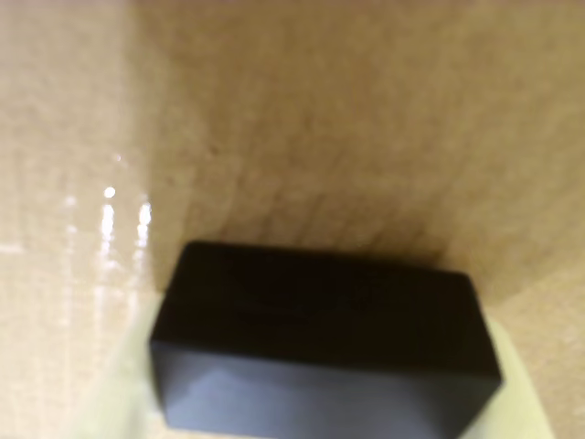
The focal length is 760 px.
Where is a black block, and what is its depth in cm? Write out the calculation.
Location: (277, 343)
Edges: (153, 332), (497, 364)
Size in pixels = sqrt((497 - 153)^2 + (364 - 332)^2) = 345 px
Physical size: about 4.0 cm
Depth = focal length * physical size / size in pixels = 760 * 4.0 / 345 = 8.8 cm
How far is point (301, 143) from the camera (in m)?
0.091
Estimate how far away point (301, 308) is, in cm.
9.3
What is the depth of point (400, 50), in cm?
8.4
